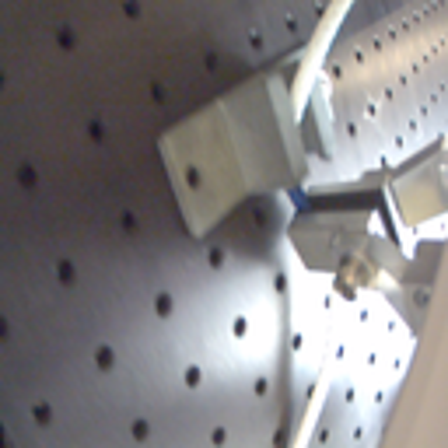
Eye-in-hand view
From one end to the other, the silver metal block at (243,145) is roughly 4 cm.
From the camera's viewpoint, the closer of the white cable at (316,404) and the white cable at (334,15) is the white cable at (334,15).
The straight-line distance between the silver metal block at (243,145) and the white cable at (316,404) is 10 cm.
